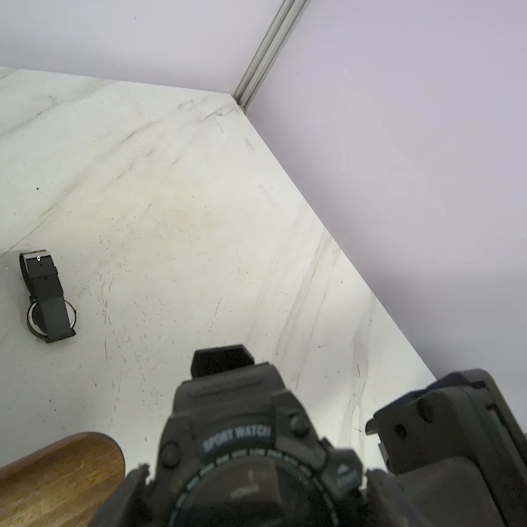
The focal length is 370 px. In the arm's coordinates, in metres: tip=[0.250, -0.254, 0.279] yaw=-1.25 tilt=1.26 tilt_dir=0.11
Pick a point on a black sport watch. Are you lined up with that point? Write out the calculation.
Black sport watch: pixel (243, 504)
Spot straight below the gripper: (260, 490)
Error right in the picture ≈ -0.011 m
Error up in the picture ≈ -0.006 m
Picture right, in the arm's axes = (cos(yaw), sin(yaw)) = (cos(-1.25), sin(-1.25)) = (0.315, -0.949)
Picture up, in the arm's axes = (-sin(yaw), cos(yaw)) = (0.949, 0.315)
Move = error right × picture right + error up × picture up = -0.011 × (0.315, -0.949) + (-0.006) × (0.949, 0.315) = (-0.009, 0.009) m
Target = tip + move = (0.250, -0.254) + (-0.009, 0.009) = (0.241, -0.245) m
Length of the move = √((-0.009)² + 0.009²) = 0.013 m
Lined up (within 0.02 m)? 0.013 < 0.02, so yes
